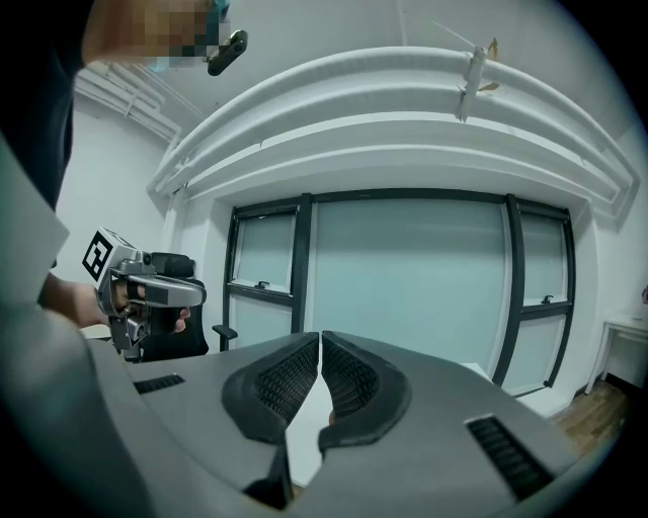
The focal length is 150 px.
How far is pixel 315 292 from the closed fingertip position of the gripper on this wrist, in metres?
1.172

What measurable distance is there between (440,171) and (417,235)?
472 millimetres

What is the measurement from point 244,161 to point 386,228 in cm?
132.6

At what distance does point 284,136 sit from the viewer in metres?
0.920

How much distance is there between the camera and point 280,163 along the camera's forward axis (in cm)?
111.5

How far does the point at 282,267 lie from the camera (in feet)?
4.508

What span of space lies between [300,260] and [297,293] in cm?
27.1

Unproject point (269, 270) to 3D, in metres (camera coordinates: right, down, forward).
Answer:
(-0.525, 0.142, 1.428)

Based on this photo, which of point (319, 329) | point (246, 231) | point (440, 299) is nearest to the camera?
point (440, 299)

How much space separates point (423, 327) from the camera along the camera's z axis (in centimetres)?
94.6

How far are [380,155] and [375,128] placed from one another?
7.04 inches

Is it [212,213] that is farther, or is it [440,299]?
[212,213]

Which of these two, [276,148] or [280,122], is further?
[276,148]

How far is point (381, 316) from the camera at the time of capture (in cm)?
105.9

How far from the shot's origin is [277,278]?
4.550ft

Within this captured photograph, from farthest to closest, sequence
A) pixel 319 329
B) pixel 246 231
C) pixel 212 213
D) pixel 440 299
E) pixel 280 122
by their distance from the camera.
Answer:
pixel 246 231
pixel 212 213
pixel 319 329
pixel 440 299
pixel 280 122

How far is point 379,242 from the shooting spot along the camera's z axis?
112.2 cm

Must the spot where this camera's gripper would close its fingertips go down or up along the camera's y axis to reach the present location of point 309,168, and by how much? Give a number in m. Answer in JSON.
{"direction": "up", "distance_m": 0.671}

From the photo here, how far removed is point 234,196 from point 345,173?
109.3 cm

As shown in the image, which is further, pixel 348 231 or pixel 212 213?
pixel 212 213

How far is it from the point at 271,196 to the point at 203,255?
912 millimetres

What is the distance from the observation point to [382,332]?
1.040m

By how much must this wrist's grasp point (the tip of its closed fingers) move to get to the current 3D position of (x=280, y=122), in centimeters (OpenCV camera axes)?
(-25.5, -86.2, 63.3)

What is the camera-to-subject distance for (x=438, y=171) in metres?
0.764

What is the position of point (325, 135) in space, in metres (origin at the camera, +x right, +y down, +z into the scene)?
(0.009, -0.816, 0.877)

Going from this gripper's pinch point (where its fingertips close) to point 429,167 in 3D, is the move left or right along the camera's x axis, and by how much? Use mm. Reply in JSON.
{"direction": "right", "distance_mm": 650}

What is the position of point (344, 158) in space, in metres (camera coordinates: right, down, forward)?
(0.136, -0.649, 0.914)
